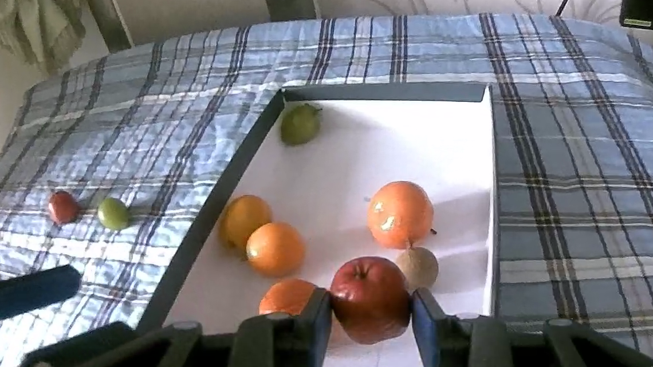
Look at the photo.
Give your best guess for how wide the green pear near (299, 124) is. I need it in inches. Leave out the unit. 1.3
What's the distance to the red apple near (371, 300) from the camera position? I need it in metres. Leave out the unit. 0.134
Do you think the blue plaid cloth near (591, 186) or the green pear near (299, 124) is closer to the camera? blue plaid cloth
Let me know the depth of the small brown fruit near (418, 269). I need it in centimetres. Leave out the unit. 21.8
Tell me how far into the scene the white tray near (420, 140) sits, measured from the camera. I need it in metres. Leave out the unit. 0.321
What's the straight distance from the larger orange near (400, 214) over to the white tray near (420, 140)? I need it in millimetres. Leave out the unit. 104
